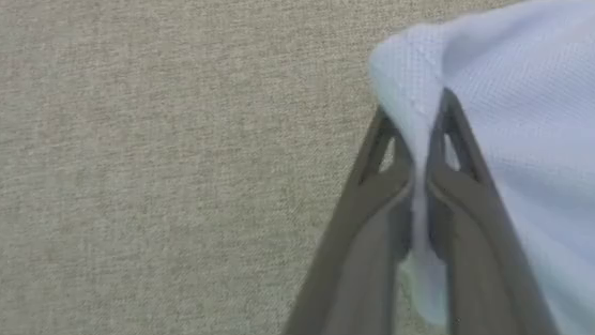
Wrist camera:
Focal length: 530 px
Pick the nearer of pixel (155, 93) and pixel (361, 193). Pixel (361, 193) is closer.
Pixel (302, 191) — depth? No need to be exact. The depth is 18 cm.
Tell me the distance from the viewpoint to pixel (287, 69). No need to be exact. Around 18 cm.
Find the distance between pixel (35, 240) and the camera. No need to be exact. The depth is 20 cm.
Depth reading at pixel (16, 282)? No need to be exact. I'd say 20 cm.
